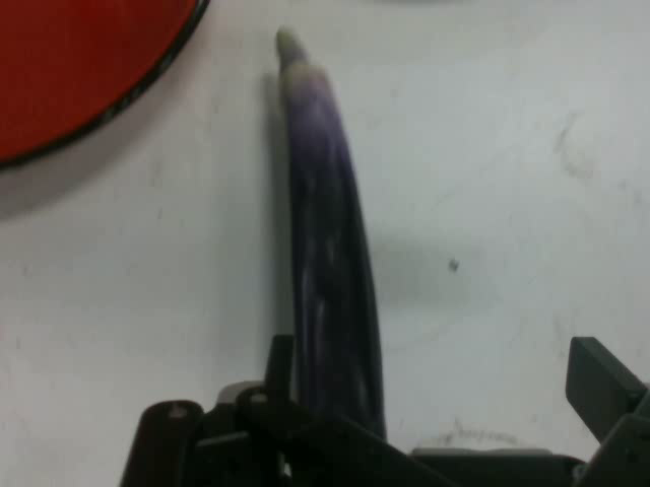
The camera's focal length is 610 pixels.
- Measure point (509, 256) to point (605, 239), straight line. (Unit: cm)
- 4.4 cm
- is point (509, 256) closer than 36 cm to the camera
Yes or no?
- yes
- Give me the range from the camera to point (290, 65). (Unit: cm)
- 27.2 cm
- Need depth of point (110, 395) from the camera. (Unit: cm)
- 26.8 cm
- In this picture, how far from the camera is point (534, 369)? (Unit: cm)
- 26.9 cm
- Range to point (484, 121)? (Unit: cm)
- 28.8 cm
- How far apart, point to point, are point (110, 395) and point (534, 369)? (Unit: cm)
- 18.4 cm
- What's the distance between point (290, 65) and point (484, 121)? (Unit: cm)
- 9.3 cm
